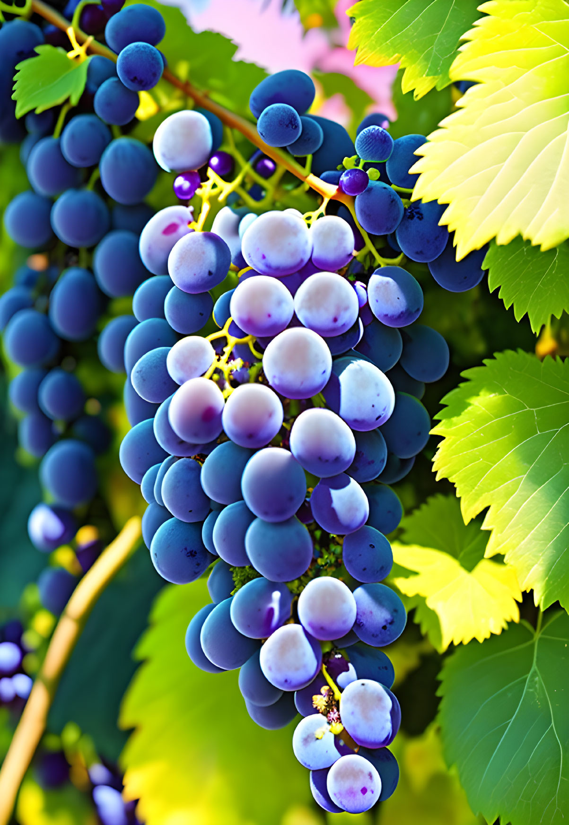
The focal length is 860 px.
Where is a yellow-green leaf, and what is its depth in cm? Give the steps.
Position in the image: (48, 80)
Edges: (13, 98), (90, 58)
Apparent size = √((90 - 13)² + (98 - 58)²) = 87 px
True size ≈ 2.6 cm
Distance from the camera = focal length · true size / apparent size = 860 · 2.6 / 87 = 25.7 cm
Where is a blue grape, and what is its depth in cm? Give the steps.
Position in the image: (359, 394)
Edges: (335, 360), (381, 423)
Apparent size = √((381 - 335)² + (423 - 360)²) = 78 px
True size ≈ 1.9 cm
Distance from the camera = focal length · true size / apparent size = 860 · 1.9 / 78 = 20.9 cm
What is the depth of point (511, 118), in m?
0.206
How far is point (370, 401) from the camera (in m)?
0.215
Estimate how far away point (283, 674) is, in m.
0.207
